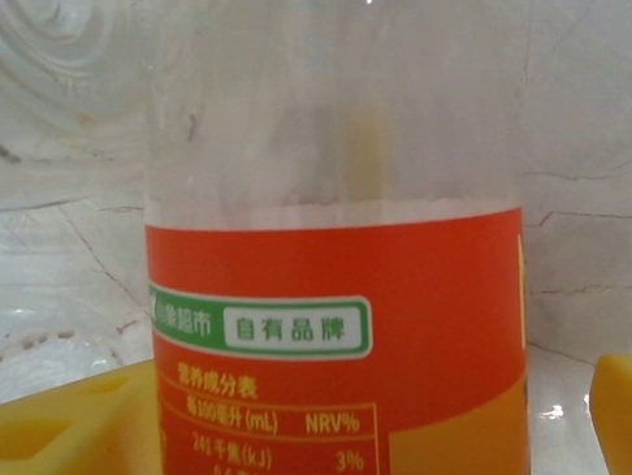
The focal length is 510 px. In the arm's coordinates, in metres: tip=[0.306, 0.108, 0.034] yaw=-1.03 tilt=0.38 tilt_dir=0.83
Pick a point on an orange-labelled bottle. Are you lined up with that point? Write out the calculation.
Orange-labelled bottle: pixel (340, 345)
Spot straight below the gripper: (397, 338)
Gap right in the picture: about -0.001 m
Gap up in the picture: about 0.022 m
Picture right, in the arm's axes = (cos(yaw), sin(yaw)) = (cos(-1.03), sin(-1.03)) = (0.515, -0.857)
Picture up, in the arm's axes = (-sin(yaw), cos(yaw)) = (0.857, 0.515)
Move = gap right * picture right + gap up * picture up = -0.001 * (0.515, -0.857) + 0.022 * (0.857, 0.515) = (0.018, 0.012) m
New position = tip + move = (0.306, 0.108) + (0.018, 0.012) = (0.324, 0.120) m
Distance to move = sqrt(0.018^2 + 0.012^2) = 0.022 m
Lined up (within 0.02 m)? 0.022 >= 0.02, so no
